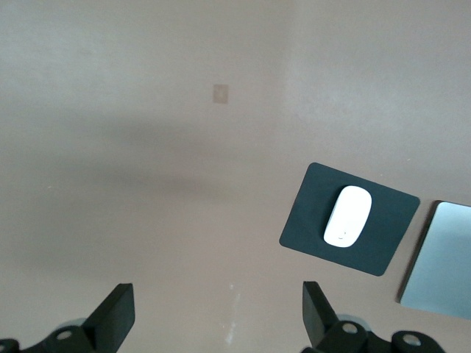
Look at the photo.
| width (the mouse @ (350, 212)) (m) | 0.059 |
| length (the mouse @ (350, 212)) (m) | 0.109 |
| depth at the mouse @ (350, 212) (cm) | 47.2 |
